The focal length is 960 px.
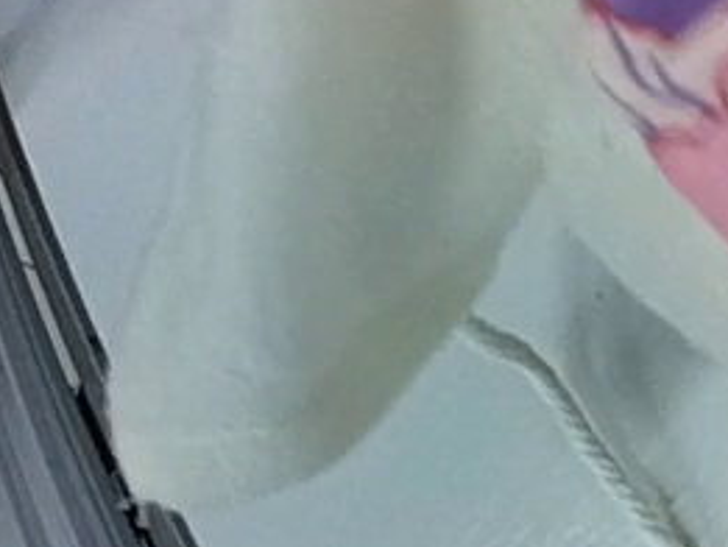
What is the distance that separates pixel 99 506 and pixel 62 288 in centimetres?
8.9

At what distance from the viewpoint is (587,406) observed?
0.195 metres

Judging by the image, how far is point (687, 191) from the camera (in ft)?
0.200

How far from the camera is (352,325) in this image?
0.373 feet

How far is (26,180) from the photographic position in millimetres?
378

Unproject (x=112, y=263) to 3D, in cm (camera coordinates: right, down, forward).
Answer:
(-8.5, -0.4, 31.9)

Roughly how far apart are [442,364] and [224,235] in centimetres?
12.3

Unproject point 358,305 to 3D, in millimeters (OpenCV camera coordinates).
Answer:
(-1, 4, 113)

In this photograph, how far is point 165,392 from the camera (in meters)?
0.113

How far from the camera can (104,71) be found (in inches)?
14.51

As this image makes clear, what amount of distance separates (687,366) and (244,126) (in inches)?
4.63

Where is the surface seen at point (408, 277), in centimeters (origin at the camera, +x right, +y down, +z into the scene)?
(0.5, 0.1, 11.5)

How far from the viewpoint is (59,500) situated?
0.928ft

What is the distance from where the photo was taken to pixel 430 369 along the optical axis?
0.222 meters

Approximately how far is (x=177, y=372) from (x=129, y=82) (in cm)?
26.4

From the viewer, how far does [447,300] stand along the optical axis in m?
0.121

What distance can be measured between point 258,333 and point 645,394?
0.106 m

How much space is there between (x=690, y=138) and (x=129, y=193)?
11.20 inches
